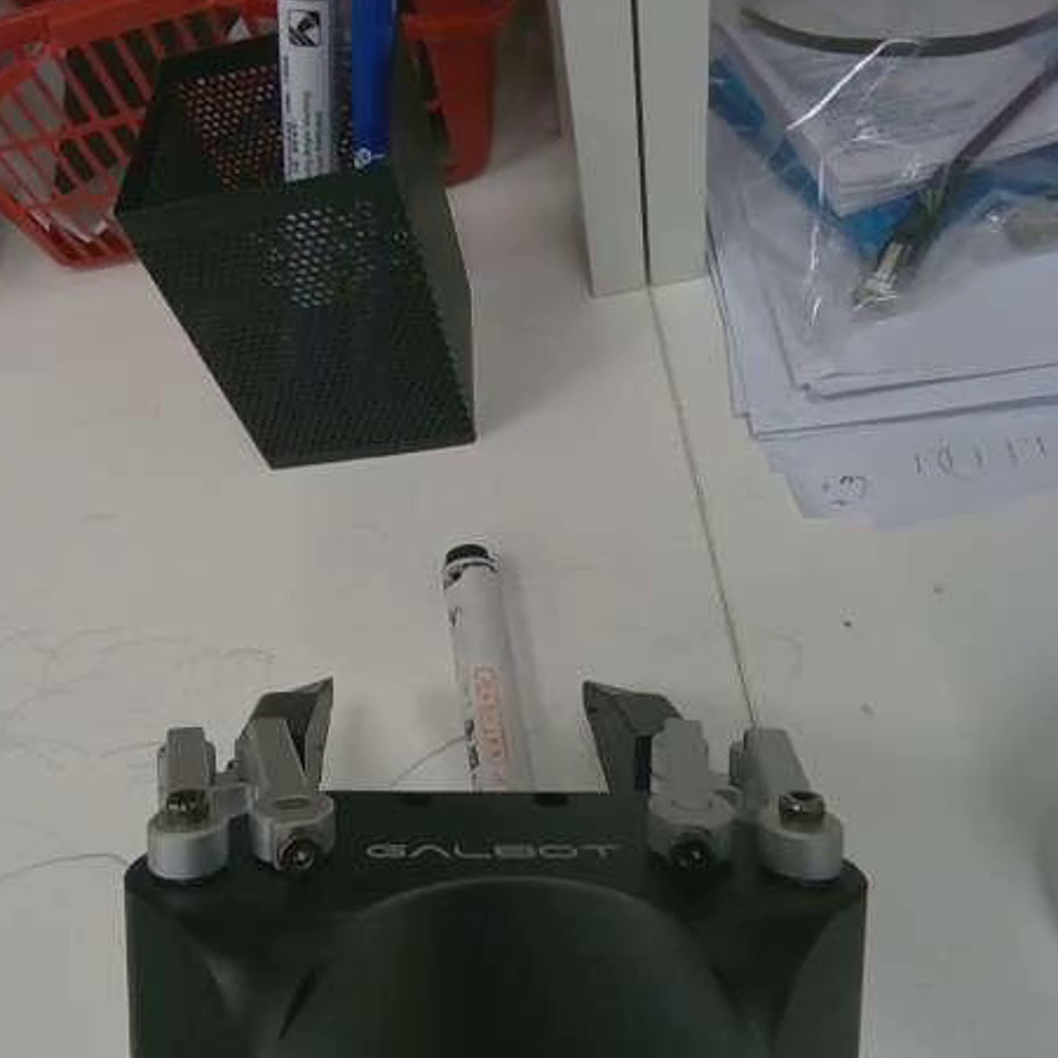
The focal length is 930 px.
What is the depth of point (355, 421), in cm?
28.9
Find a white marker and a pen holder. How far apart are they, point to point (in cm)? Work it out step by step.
White marker: pixel (470, 578), depth: about 25.5 cm
Pen holder: pixel (320, 289), depth: about 24.4 cm
Offset across the image: about 8.7 cm
Depth offset = 25.5 - 24.4 = 1.1 cm
Distance = sqrt(offset across the image^2 + depth offset^2) = sqrt(8.7^2 + 1.1^2) = 8.8 cm
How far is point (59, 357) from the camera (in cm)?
37.2
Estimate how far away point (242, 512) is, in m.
0.306
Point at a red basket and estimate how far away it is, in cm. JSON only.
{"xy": [34, 95], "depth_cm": 31.3}
